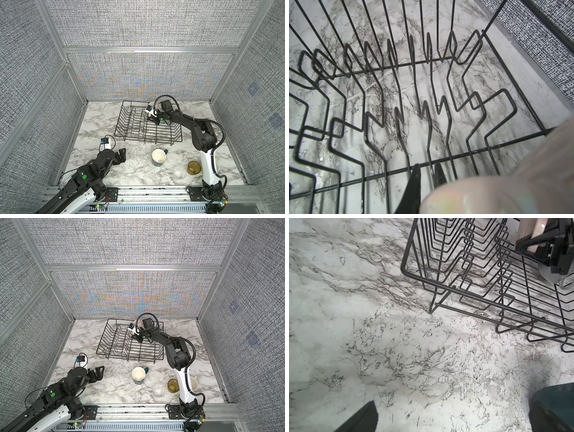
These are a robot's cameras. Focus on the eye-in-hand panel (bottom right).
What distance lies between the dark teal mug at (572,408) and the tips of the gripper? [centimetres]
Around 21.6 centimetres to the dark teal mug at (572,408).
